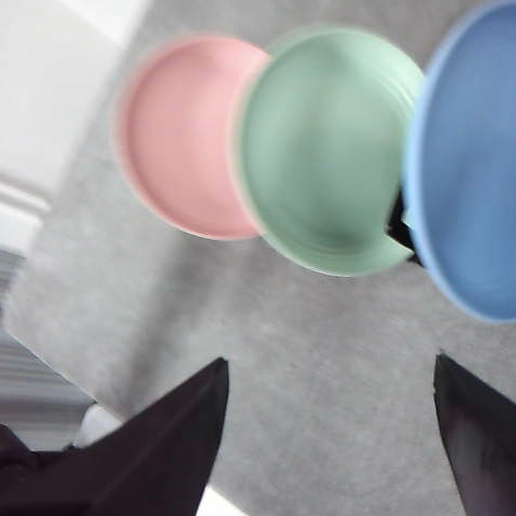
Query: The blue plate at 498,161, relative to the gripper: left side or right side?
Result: right
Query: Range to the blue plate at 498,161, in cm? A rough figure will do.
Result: 33
